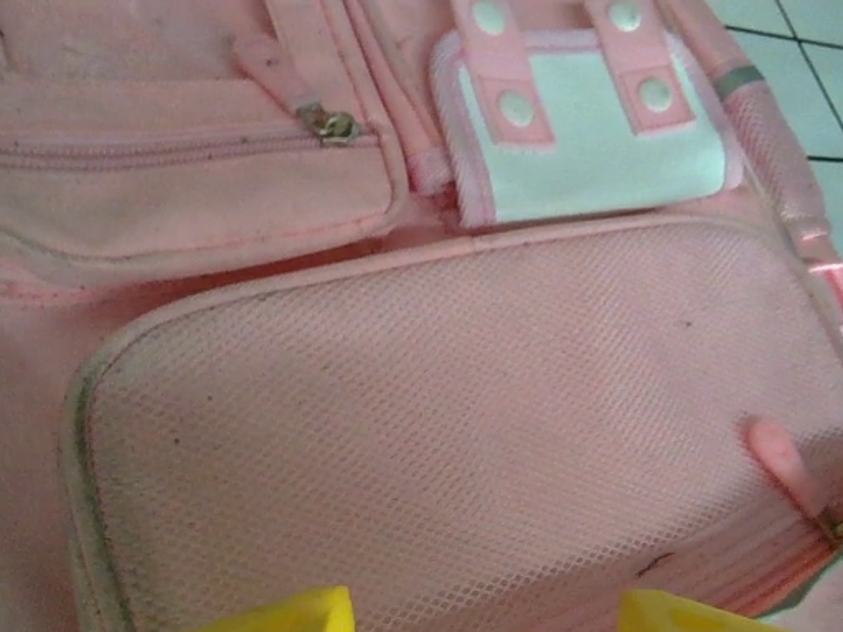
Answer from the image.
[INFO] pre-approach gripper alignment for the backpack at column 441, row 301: left 0.01 m, then up 0.02 m
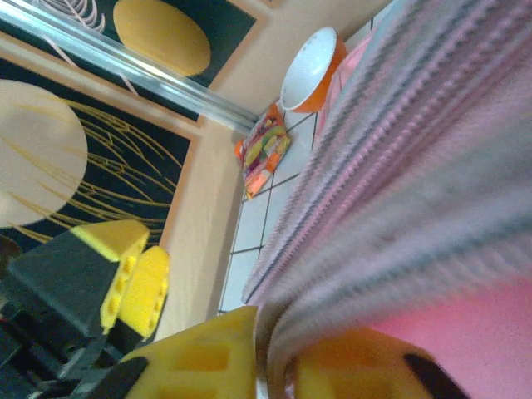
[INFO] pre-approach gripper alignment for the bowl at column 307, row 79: right 0.06 m, then up 0.02 m
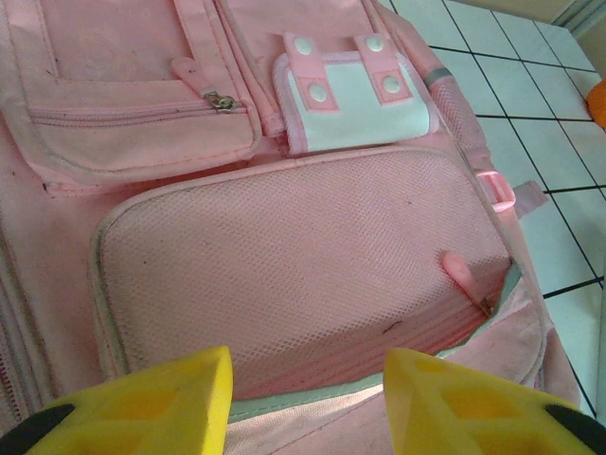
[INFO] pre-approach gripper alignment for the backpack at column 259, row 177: left 0.02 m, then up 0.02 m
